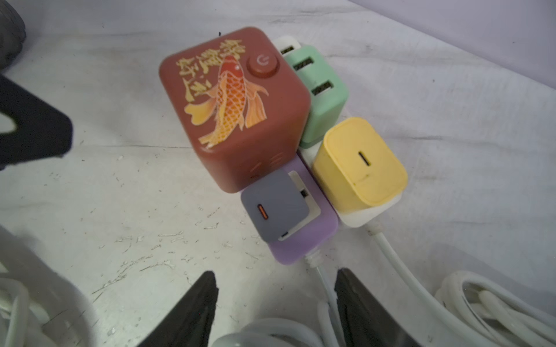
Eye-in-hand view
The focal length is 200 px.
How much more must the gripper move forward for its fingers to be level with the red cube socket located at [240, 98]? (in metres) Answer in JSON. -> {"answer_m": 0.03}
